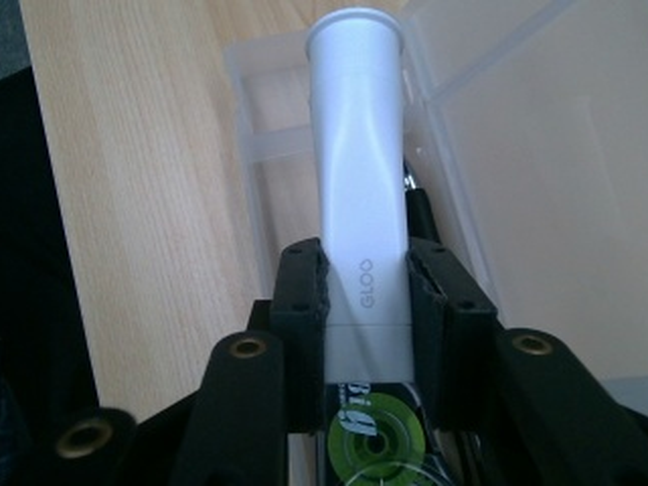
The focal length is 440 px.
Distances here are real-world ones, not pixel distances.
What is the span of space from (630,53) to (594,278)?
0.337ft

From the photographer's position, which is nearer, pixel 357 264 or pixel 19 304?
pixel 357 264

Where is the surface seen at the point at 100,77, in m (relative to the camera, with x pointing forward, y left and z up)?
(0.192, 0.098, 0.072)

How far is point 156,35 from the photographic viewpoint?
197 millimetres

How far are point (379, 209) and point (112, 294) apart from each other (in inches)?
4.61

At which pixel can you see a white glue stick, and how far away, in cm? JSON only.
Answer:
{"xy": [361, 173], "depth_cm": 10.6}

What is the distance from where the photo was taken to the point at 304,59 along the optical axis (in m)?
0.192

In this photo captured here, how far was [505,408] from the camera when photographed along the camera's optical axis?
0.069 meters

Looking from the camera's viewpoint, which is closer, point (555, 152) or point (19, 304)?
point (555, 152)

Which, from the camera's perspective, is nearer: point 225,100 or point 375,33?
point 375,33

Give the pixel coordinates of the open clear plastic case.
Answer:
[545,183]

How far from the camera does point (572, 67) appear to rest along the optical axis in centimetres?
18.7

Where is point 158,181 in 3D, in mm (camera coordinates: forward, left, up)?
(179, 67, 25)

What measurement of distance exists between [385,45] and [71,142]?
14.1 centimetres

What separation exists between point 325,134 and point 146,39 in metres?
0.133

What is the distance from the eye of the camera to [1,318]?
0.712 ft

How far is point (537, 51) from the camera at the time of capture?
0.190 metres

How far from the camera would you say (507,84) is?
0.611ft

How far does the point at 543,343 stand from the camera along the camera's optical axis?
71 millimetres
